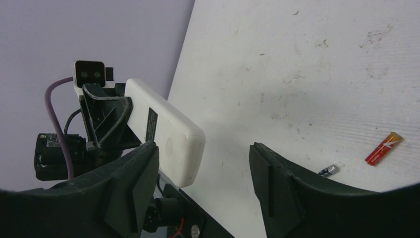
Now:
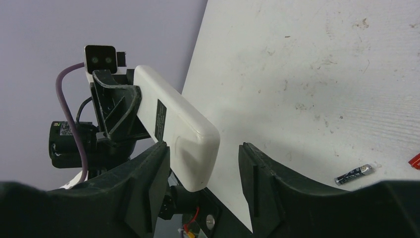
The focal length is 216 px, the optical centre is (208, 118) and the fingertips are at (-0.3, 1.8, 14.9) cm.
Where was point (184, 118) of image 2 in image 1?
[174, 122]
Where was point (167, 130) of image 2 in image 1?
[158, 134]
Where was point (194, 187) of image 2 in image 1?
[183, 183]
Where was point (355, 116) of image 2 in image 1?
[322, 123]
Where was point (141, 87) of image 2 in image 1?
[132, 98]
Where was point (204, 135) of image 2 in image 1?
[192, 135]
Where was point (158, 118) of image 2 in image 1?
[149, 124]
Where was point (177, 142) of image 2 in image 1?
[167, 144]
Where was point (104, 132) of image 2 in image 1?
[94, 141]
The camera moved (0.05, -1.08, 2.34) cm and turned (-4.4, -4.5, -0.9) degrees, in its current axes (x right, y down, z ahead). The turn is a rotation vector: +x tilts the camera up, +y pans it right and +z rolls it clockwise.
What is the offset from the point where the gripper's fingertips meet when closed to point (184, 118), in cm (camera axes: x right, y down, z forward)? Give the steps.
Match in image 1: (174, 122)
Lens distortion: small
Without the rotation = (174, 122) rotated by (4.4, 4.5, 0.9) degrees = (191, 105)
Parallax in y = 105 − 118 = -13 px
Pixels from centre = 105 − 118 = -13 px
Depth = (focal length × move down − pixels from centre × move ahead) ÷ parallax = (216 × (-1.08) − (-13) × 2.34) ÷ (-13) = (-233.28 − (-30.42)) ÷ (-13) = -202.86 ÷ (-13) = 15.6 cm
Right of the camera = (x − centre x) × depth ÷ focal length = (184 − 208) × 15.6 ÷ 216 = -1.7 cm
Down from the camera = (y − centre y) × depth ÷ focal length = (118 − 118) × 15.6 ÷ 216 = 0.0 cm
From the fingertips = (right, down, depth) − fingertips = (-1.7, 0.0, 15.6) − (-0.3, 1.8, 14.9) = (-1.4, -1.8, 0.7) cm
If I closed now, would that point be between the fingertips? no
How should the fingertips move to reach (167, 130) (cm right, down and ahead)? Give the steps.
Match in image 1: (158, 134)
Lens distortion: small
Without the rotation = (158, 134) rotated by (4.4, 4.5, 0.9) degrees = (176, 117)
Parallax in y = 117 − 130 = -13 px
Pixels from centre = 117 − 118 = -1 px
Depth = (focal length × move down − pixels from centre × move ahead) ÷ parallax = (216 × (-1.08) − (-1) × 2.34) ÷ (-13) = (-233.28 − (-2.34)) ÷ (-13) = -230.94 ÷ (-13) = 17.8 cm
Right of the camera = (x − centre x) × depth ÷ focal length = (167 − 208) × 17.8 ÷ 216 = -3.4 cm
Down from the camera = (y − centre y) × depth ÷ focal length = (130 − 118) × 17.8 ÷ 216 = 1.0 cm
From the fingertips = (right, down, depth) − fingertips = (-3.4, 1.0, 17.8) − (-0.3, 1.8, 14.9) = (-3.1, -0.8, 2.9) cm
If I closed now, would that point be between the fingertips? no
